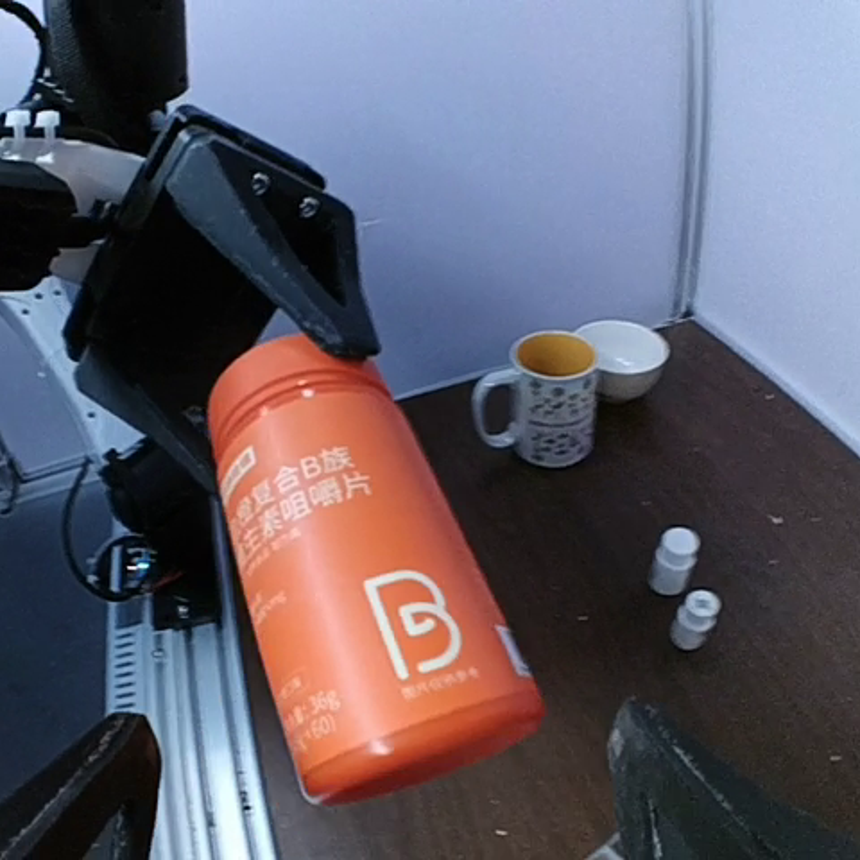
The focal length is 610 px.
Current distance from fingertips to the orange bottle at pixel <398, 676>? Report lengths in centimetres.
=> 1.4 centimetres
